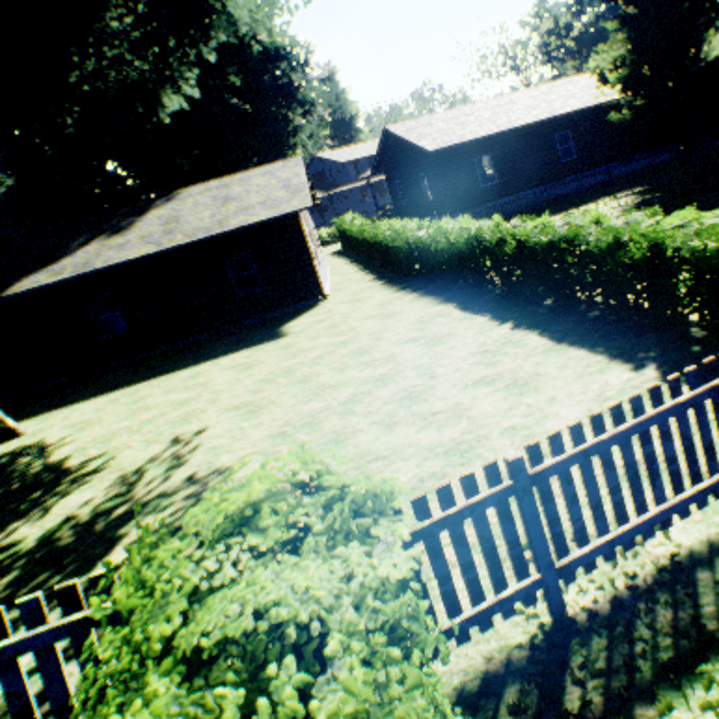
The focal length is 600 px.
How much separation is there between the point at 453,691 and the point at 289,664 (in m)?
3.00

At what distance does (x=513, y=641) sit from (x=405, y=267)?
18.4 meters

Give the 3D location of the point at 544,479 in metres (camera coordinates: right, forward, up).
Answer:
(1.43, 4.57, -0.89)

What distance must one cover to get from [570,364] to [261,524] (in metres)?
6.65

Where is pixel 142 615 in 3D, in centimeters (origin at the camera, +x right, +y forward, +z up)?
(-93, 300, -110)

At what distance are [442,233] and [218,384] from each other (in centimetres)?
744

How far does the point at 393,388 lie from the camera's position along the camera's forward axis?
436 inches

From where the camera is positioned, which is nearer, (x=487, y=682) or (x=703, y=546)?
(x=487, y=682)

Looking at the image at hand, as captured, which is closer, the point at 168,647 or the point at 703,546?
the point at 168,647

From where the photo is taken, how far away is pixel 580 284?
1093 cm

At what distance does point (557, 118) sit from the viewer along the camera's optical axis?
29.9 metres

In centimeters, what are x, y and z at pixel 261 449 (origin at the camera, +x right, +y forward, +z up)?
(-153, 1041, -139)

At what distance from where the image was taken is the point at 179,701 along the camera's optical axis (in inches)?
78.7

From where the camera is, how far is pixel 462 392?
9767 millimetres

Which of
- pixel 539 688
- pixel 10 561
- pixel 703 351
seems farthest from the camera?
pixel 10 561

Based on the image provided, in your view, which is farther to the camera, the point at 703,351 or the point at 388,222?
the point at 388,222

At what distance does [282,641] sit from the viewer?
2.61m

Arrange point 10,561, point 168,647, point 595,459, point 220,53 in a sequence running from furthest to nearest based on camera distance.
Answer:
point 220,53 > point 10,561 > point 595,459 > point 168,647

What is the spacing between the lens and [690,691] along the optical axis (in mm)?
3866

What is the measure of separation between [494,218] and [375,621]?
1431cm

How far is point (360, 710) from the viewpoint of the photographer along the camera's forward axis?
1925 millimetres

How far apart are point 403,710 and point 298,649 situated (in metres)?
0.98

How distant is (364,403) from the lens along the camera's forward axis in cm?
1086
